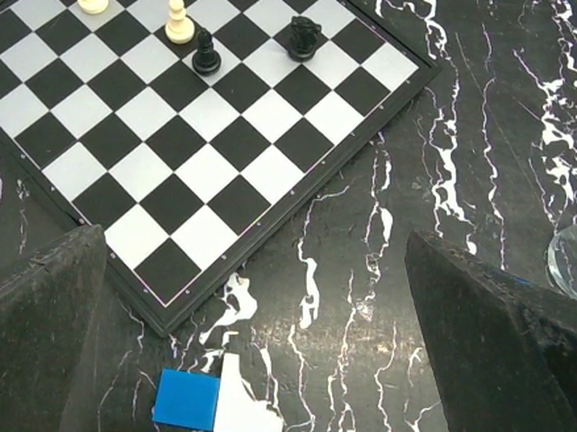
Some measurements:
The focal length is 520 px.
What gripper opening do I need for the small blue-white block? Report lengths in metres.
Somewhere near 0.039 m.
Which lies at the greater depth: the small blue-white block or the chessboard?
The chessboard, I'd say.
